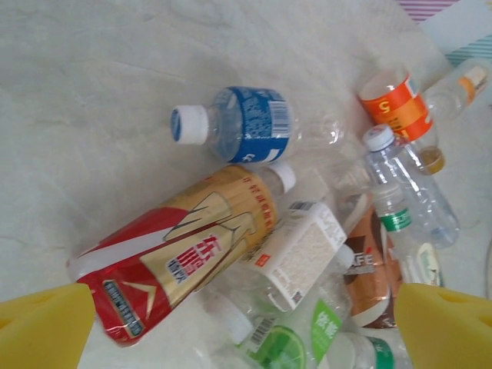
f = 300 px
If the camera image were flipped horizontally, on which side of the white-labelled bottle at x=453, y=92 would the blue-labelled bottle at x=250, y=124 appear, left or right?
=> Right
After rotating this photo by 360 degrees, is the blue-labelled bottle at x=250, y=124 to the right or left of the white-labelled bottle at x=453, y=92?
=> Left
